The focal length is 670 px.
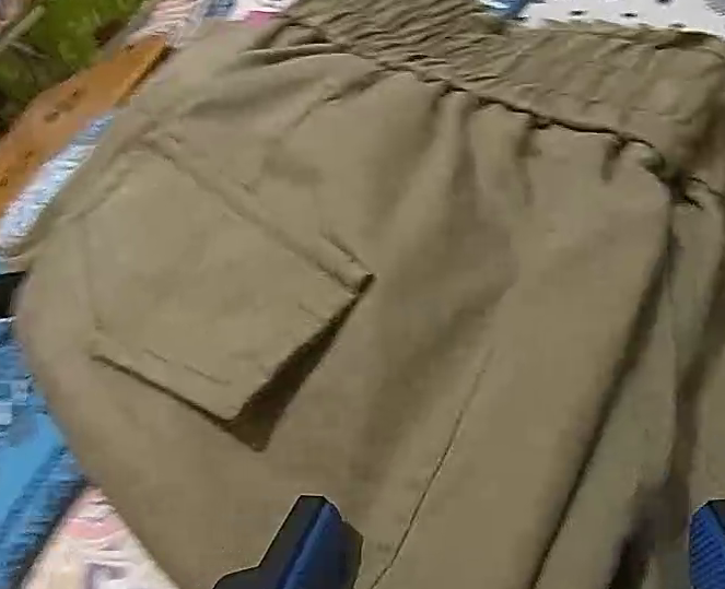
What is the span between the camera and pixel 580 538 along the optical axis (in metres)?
0.104

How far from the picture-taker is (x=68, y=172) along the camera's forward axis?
1.752 ft

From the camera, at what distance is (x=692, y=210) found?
0.147m

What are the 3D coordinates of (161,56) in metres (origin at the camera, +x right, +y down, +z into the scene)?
(-0.296, -0.334, 0.889)

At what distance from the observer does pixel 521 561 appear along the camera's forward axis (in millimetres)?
102

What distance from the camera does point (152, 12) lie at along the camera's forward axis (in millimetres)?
1167

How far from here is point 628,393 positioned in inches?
4.73

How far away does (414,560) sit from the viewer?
0.356 ft

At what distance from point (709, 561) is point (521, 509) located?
33mm

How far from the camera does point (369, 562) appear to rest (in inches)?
4.37

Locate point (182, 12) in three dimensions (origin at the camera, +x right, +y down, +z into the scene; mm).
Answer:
(-335, -489, 1088)

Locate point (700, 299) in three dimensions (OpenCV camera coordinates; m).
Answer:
(0.073, 0.000, 0.133)

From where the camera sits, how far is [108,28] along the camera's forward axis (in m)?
1.455

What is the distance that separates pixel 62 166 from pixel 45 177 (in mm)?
21
